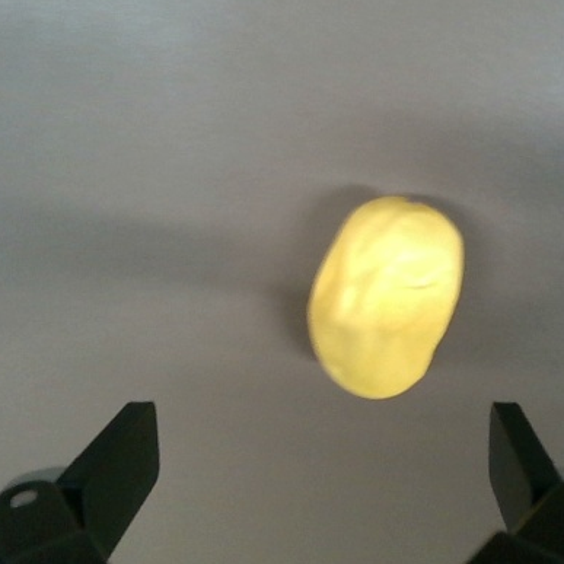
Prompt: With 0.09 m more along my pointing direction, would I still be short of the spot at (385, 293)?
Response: No

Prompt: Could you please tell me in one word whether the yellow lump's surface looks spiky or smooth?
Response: Smooth

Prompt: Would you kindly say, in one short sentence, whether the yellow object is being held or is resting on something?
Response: It is resting on the grey surface.

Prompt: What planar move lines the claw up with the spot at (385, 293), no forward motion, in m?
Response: Right: 0.020 m; up: 0.029 m

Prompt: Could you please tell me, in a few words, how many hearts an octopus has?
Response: Three hearts

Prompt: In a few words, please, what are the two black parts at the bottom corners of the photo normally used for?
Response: Gripping and picking up objects

